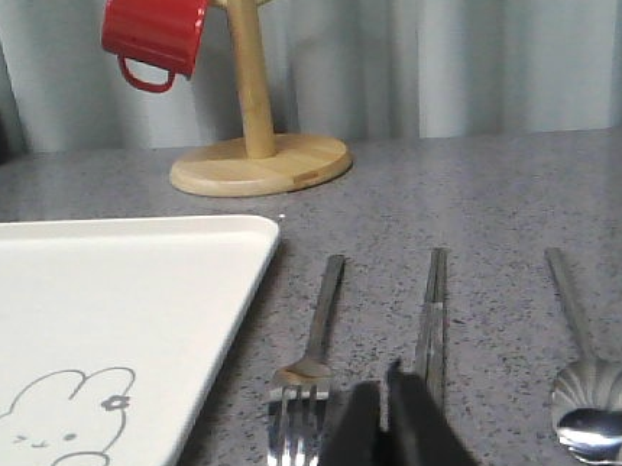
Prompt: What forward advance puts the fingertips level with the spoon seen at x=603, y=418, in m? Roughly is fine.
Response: 0.12 metres

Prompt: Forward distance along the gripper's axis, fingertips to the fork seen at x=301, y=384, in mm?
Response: 144 millimetres

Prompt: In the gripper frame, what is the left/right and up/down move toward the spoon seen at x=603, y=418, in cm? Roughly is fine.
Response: 8 centimetres right; 8 centimetres down

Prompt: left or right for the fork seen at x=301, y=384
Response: left

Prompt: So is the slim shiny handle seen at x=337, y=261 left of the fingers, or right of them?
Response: left

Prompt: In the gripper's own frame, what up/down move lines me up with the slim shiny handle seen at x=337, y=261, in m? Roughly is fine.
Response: 0.09 metres down

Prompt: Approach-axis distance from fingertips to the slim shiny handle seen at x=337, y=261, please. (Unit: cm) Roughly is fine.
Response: 29 centimetres

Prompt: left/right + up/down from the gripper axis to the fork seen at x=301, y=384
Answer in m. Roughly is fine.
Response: 0.03 metres left; 0.08 metres down

